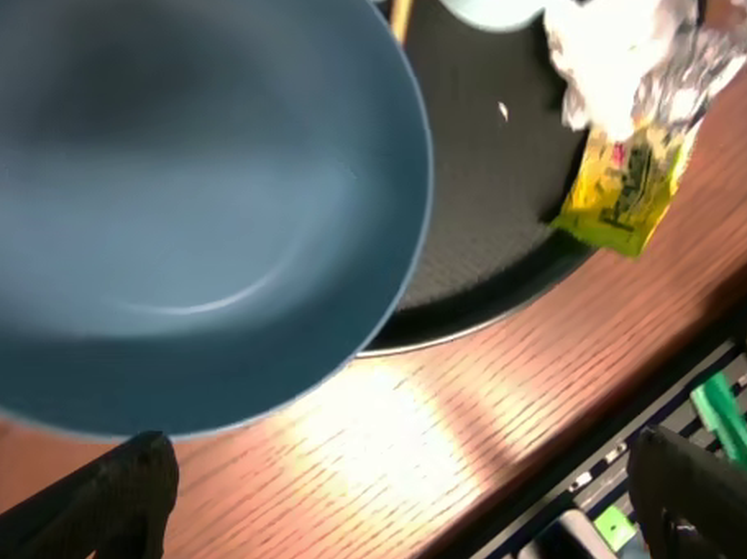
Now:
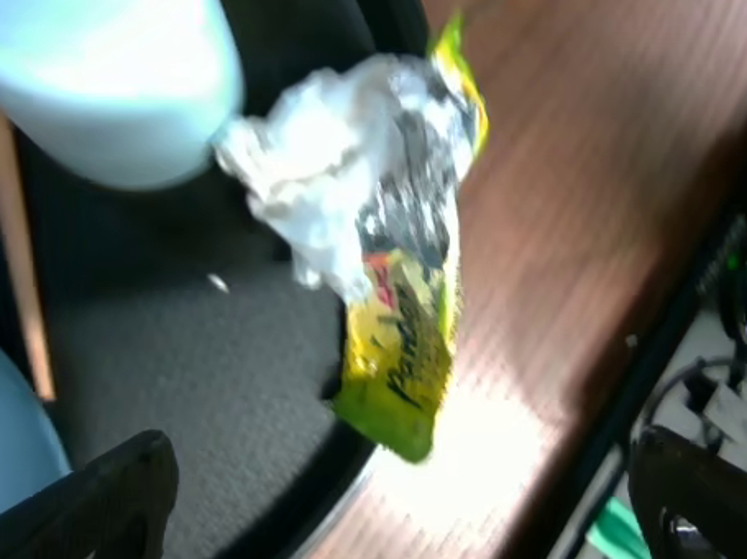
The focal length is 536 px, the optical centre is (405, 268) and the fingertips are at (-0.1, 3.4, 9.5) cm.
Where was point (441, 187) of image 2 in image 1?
[708, 78]
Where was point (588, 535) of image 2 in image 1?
[693, 392]
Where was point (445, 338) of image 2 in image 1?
[671, 183]
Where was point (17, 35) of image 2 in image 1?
out of view
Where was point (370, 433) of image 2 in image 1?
[586, 239]
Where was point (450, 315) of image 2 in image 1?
[679, 168]
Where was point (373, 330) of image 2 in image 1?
[600, 177]
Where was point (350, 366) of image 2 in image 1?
[572, 200]
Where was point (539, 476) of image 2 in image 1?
[663, 343]
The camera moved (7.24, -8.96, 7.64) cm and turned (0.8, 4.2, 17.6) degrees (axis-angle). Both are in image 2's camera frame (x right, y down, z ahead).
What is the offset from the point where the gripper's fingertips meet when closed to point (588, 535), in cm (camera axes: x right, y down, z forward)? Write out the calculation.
Match in image 1: (693, 392)
Lens distortion: small
Without the rotation = (693, 392) rotated by (-0.8, -4.2, -17.6) degrees = (669, 311)
Disparity in y = 311 - 535 = -224 px
Pixels from centre = 311 - 268 = 43 px
Depth = (focal length · move down - pixels from centre · move ahead) / disparity = (536 · (-8.96) - 43 · 7.64) / (-224) = (-4802.56 - 328.52) / (-224) = -5131.08 / (-224) = 22.9 cm
Right of the camera ≈ 7.9 cm
Down from the camera ≈ 11.6 cm
From the fingertips = (right, down, depth) - fingertips = (7.9, 11.6, 22.9) - (-0.1, 3.4, 9.5) = (8.0, 8.2, 13.4) cm
Between the fingers? no
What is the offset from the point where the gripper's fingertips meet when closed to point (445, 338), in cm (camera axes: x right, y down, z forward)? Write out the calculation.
Match in image 1: (671, 183)
Lens distortion: small
Without the rotation = (671, 183) rotated by (-0.8, -4.2, -17.6) degrees = (588, 125)
Disparity in y = 125 - 338 = -213 px
Pixels from centre = 125 - 268 = -143 px
Depth = (focal length · move down - pixels from centre · move ahead) / disparity = (536 · (-8.96) - (-143) · 7.64) / (-213) = (-4802.56 - (-1092.52)) / (-213) = -3710.04 / (-213) = 17.4 cm
Right of the camera = (x - centre x) · depth / focal length = (445 - 405) · 17.4 / 536 = 1.3 cm
Down from the camera = (y - centre y) · depth / focal length = (338 - 268) · 17.4 / 536 = 2.3 cm
From the fingertips = (right, down, depth) - fingertips = (1.3, 2.3, 17.4) - (-0.1, 3.4, 9.5) = (1.4, -1.1, 7.9) cm
Between the fingers? no
